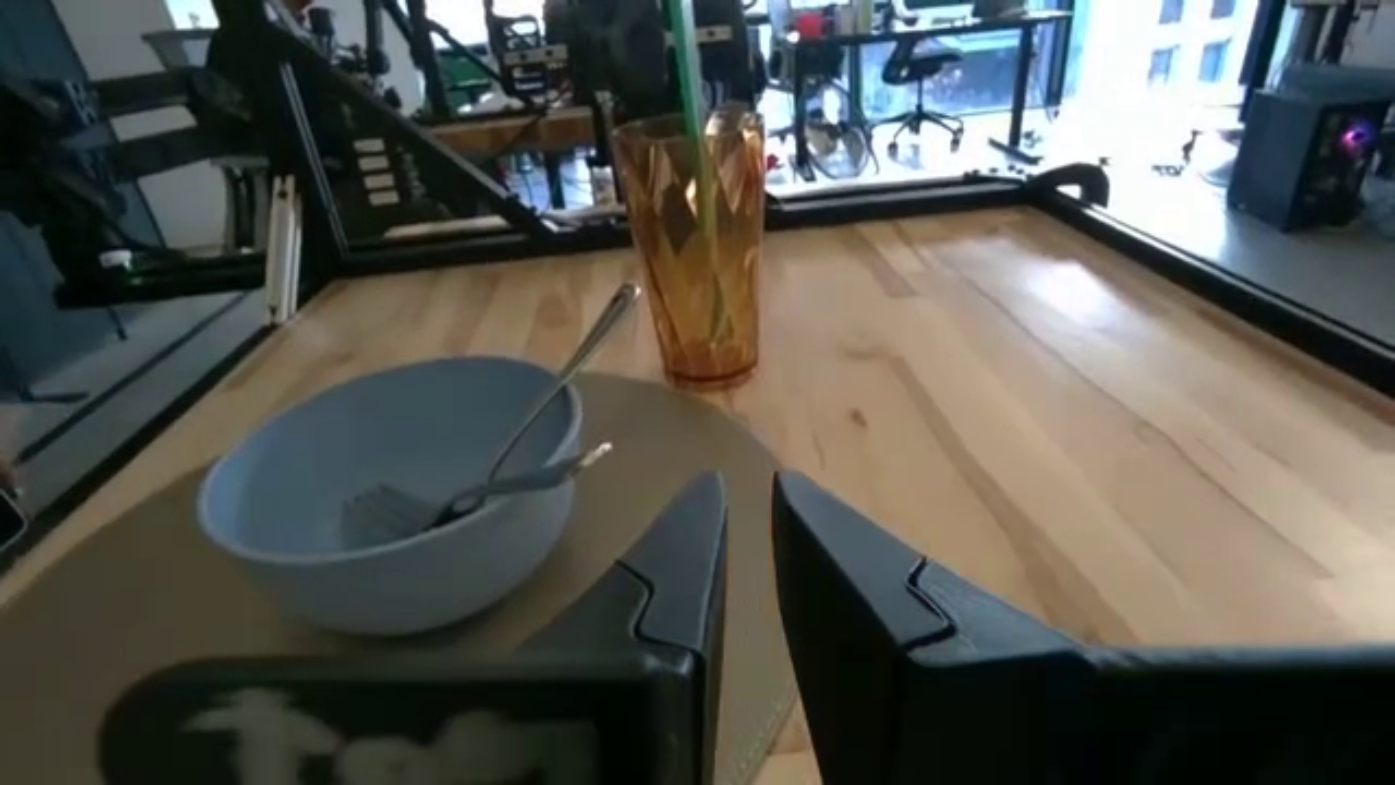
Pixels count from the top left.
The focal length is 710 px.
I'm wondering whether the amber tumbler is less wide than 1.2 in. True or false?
False
